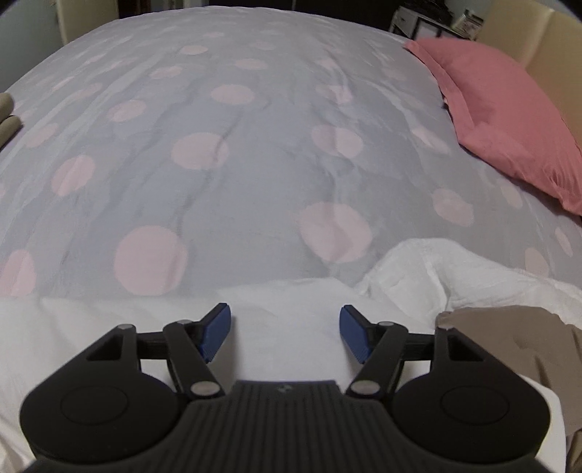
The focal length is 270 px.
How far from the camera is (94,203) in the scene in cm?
23.9

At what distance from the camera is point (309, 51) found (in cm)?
53.1

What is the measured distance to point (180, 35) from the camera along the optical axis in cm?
55.6

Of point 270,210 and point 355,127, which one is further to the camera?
point 355,127

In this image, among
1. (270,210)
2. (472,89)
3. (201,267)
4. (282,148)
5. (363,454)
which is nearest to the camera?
(363,454)

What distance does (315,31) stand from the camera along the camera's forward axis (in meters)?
0.665

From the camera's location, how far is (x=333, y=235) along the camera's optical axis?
258 mm

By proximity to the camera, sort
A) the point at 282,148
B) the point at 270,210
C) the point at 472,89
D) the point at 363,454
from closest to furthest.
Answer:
the point at 363,454, the point at 270,210, the point at 282,148, the point at 472,89

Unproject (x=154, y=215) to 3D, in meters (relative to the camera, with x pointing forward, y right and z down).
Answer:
(0.243, -0.131, -0.030)

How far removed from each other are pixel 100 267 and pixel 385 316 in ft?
0.786

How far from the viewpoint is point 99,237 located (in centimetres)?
22.0

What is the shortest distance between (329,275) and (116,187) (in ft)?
0.803

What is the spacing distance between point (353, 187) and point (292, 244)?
0.348 feet

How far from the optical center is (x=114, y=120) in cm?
31.7

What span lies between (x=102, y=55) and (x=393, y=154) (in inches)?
31.69

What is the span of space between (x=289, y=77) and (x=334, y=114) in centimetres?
13.8

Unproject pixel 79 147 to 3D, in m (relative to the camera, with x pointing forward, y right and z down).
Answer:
(0.280, -0.295, -0.139)

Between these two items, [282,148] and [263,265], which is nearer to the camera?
[263,265]

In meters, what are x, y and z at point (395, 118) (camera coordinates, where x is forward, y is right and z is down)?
(0.402, 0.184, -0.217)

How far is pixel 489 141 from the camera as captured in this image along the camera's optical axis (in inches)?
14.82

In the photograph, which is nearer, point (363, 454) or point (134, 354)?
point (363, 454)

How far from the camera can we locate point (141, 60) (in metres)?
0.448

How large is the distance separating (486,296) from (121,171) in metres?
0.390
